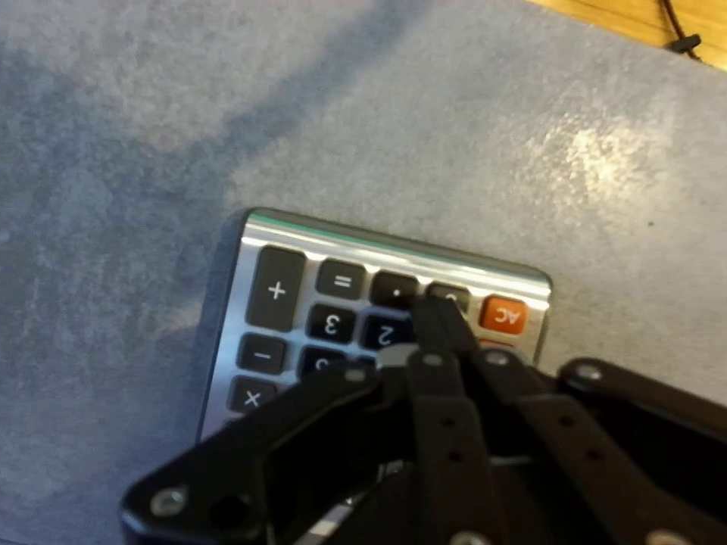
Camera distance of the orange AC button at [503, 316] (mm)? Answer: 180
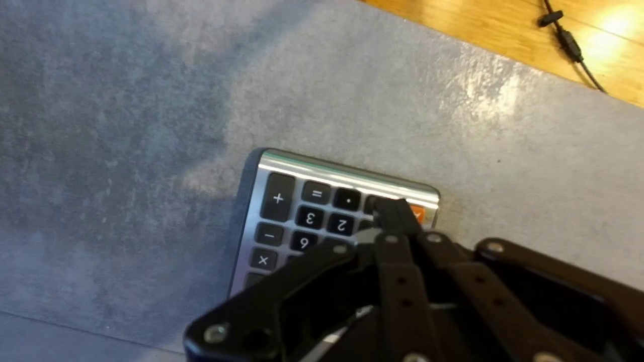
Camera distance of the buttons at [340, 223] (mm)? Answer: 200
